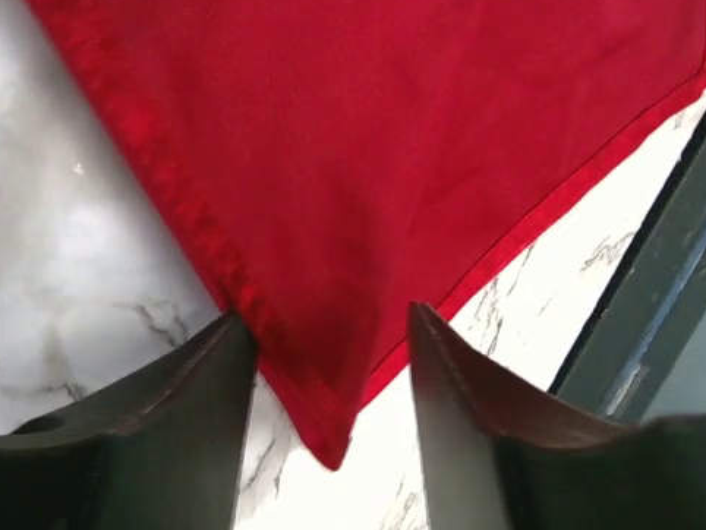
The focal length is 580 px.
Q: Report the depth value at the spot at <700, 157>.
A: about 29.1 centimetres
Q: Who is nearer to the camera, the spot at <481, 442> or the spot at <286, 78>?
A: the spot at <481, 442>
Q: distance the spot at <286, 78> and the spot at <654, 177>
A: about 20.9 centimetres
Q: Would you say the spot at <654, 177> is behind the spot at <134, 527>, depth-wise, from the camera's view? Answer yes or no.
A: yes
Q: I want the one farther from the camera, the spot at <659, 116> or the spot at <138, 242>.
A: the spot at <659, 116>
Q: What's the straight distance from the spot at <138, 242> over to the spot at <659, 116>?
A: about 21.4 centimetres
